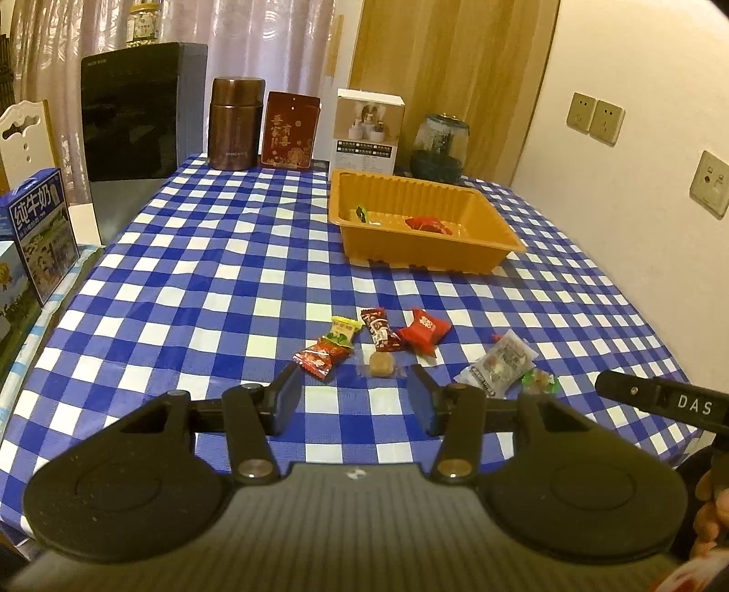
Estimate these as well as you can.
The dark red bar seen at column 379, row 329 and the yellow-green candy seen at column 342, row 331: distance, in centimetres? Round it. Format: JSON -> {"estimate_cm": 4}
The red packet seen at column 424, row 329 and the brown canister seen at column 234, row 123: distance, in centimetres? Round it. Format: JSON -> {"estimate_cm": 54}
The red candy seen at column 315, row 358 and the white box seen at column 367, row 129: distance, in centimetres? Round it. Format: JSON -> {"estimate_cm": 50}
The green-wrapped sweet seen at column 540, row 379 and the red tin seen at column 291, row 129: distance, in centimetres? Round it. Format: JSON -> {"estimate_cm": 62}
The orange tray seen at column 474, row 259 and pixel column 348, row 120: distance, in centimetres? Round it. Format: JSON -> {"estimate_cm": 37}
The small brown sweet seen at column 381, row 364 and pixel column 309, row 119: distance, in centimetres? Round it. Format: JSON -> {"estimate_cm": 53}
